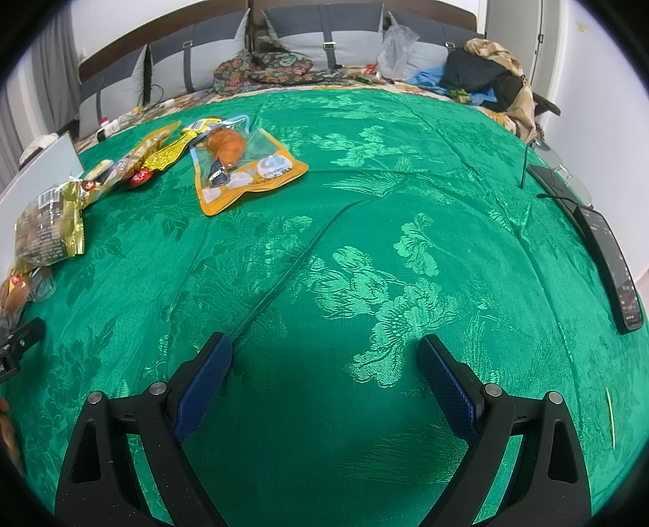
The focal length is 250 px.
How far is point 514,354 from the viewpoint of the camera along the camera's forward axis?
106 millimetres

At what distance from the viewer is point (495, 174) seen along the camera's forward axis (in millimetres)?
220

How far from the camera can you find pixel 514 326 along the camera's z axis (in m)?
0.116

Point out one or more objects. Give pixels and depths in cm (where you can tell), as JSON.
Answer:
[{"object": "thin yellow stick", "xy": [611, 418]}, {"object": "black remote-like slab", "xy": [613, 264]}, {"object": "narrow gold-wrapped snack strip", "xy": [162, 150], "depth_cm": 23.8}]

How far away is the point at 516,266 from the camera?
5.64 inches

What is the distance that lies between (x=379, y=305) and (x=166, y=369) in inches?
4.72

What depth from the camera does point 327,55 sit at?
832 mm

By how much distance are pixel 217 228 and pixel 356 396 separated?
0.463ft

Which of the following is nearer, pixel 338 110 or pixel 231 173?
pixel 231 173

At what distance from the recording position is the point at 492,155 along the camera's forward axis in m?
0.254

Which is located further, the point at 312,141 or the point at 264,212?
the point at 312,141

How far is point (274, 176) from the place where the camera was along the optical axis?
0.195m

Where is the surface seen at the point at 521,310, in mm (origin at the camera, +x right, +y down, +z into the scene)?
(129, 27, 122)

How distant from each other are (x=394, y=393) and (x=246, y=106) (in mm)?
466

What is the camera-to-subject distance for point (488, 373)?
0.102m

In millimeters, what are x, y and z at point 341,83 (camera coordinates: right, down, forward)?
(76, -683, 739)

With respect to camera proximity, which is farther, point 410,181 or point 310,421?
point 410,181

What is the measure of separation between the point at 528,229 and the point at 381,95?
1.271 feet
